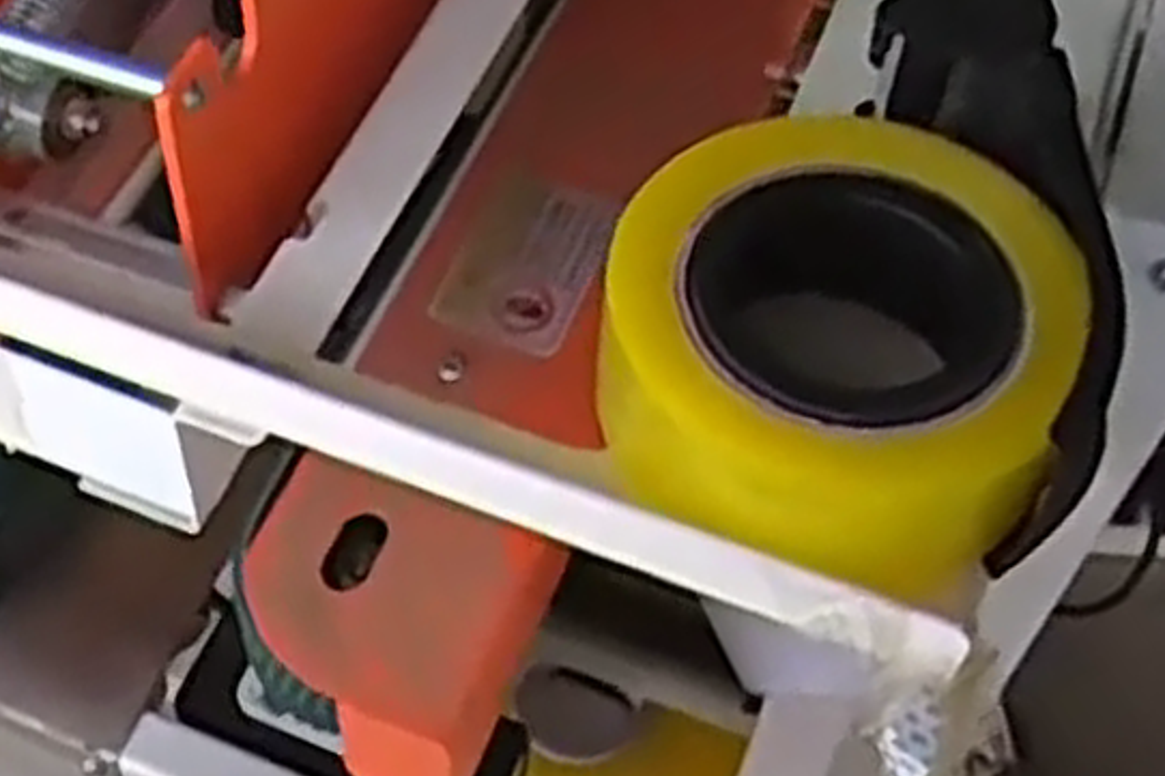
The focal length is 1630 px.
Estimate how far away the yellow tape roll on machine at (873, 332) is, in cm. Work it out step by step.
Endpoints: (599, 350), (1088, 350)
Physical size ≈ 12.1 cm
Size in pixels = 1088 - 599 = 489 px
Distance = focal length × physical size / size in pixels = 1630 × 12.1 / 489 = 40.3 cm
